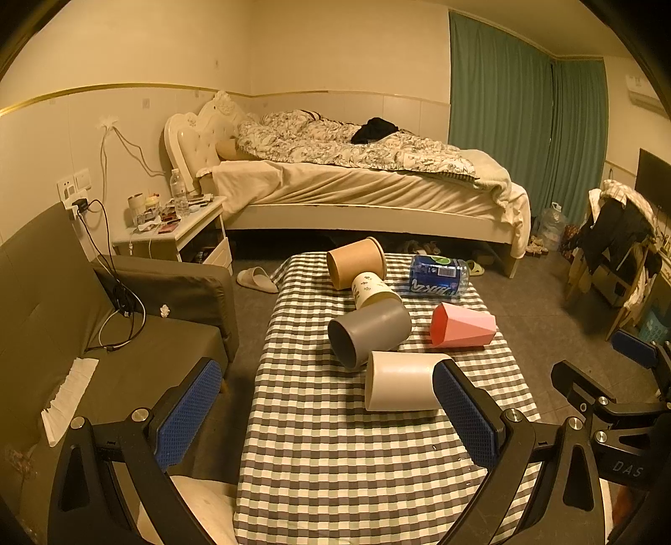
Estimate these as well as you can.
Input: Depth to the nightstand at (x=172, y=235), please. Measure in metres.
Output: roughly 0.81 m
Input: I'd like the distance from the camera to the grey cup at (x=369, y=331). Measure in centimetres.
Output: roughly 32 cm
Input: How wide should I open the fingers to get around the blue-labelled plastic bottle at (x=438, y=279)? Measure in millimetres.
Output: roughly 75 mm
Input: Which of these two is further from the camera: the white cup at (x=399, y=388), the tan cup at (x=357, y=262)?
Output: the tan cup
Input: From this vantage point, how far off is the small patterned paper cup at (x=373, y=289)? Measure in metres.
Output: roughly 0.37 m
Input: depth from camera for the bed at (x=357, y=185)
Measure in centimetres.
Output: roughly 122 cm
